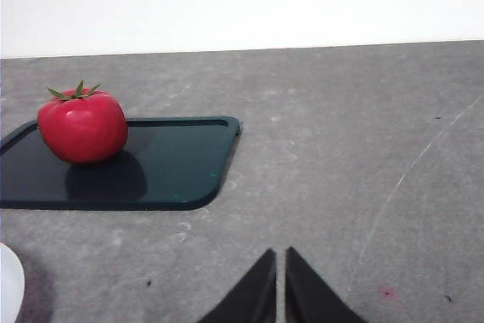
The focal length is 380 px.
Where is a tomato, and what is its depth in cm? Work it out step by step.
Position in the image: (81, 123)
Opposite edges: (74, 89), (91, 162)
Apparent size = sqrt((91 - 74)^2 + (162 - 89)^2) = 75 px
Real size: about 7.4 cm
Depth = focal length * real size / apparent size = 380 * 7.4 / 75 = 37.5 cm
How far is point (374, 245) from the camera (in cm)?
28.1
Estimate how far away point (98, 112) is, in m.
0.358
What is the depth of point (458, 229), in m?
0.290
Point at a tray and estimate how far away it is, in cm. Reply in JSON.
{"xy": [172, 163], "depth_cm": 38.3}
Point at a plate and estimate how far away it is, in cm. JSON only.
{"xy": [12, 274], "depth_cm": 26.4}
